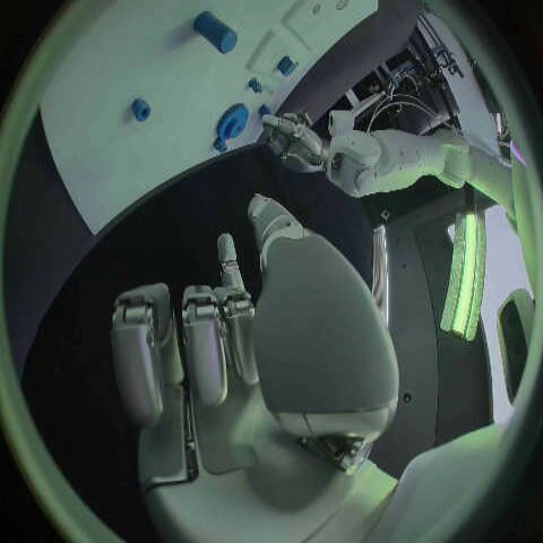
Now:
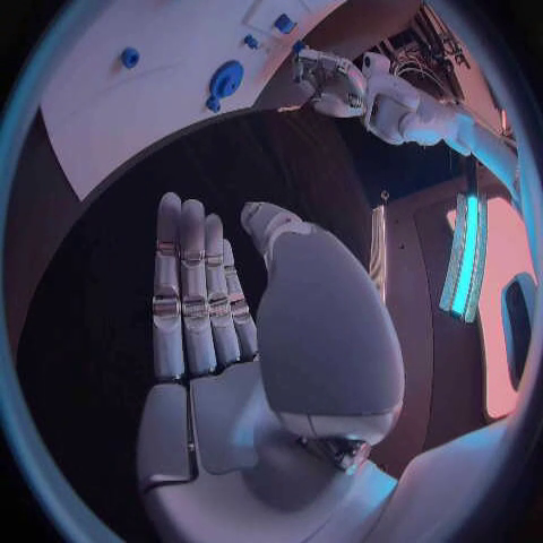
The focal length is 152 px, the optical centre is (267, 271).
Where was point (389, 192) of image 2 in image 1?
[390, 211]
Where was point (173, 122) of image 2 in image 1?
[183, 163]
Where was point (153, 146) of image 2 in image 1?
[163, 184]
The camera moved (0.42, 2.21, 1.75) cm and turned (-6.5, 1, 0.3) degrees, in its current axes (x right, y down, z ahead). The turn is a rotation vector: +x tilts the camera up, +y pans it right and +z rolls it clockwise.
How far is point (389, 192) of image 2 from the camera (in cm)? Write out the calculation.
In image 1: (390, 211)
Lens distortion: too large to triangulate
Depth ≈ 189.0 cm
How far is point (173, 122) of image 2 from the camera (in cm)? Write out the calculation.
In image 1: (183, 163)
Lens distortion: too large to triangulate
Depth ≈ 17.1 cm
